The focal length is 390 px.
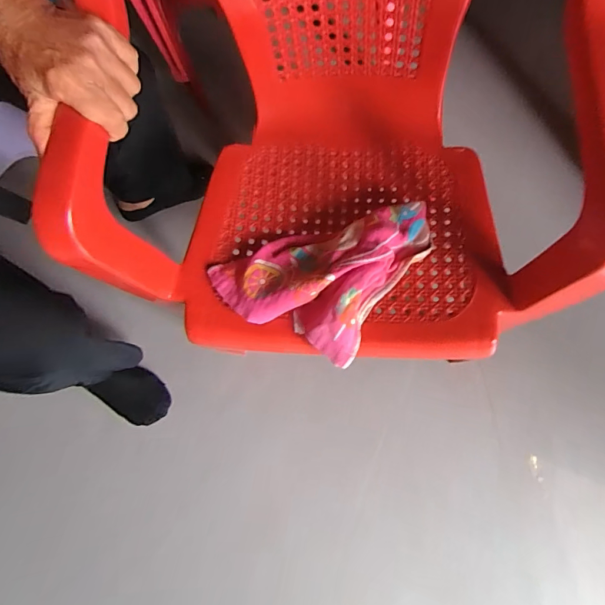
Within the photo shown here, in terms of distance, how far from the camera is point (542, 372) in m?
0.717

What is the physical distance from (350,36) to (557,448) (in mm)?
719

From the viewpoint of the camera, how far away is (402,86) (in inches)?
17.23

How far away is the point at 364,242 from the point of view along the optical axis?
0.416 m

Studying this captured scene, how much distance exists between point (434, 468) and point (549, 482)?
0.190 metres

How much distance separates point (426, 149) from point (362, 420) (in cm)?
56.8

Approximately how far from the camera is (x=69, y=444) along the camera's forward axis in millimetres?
816

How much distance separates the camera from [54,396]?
872mm

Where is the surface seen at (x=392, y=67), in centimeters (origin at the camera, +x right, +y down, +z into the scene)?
(10.9, -28.2, 43.1)

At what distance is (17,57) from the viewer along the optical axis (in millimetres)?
300

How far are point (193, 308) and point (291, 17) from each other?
336mm

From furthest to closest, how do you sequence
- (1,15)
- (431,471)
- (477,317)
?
(431,471) → (477,317) → (1,15)

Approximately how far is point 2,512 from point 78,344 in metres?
0.413

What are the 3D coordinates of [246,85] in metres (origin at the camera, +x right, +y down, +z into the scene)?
(-0.127, -0.499, 0.856)

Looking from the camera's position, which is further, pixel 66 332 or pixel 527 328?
pixel 527 328

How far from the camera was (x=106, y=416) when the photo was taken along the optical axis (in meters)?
0.863

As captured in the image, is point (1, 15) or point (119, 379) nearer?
point (1, 15)

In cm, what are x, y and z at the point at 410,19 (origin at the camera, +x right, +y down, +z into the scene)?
(11.4, -30.0, 37.2)

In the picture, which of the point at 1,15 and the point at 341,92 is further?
the point at 341,92

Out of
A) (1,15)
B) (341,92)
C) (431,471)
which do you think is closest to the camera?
(1,15)

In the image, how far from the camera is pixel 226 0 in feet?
1.194

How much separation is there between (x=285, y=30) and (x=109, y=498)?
2.567ft

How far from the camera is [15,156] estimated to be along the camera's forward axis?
62.0 centimetres
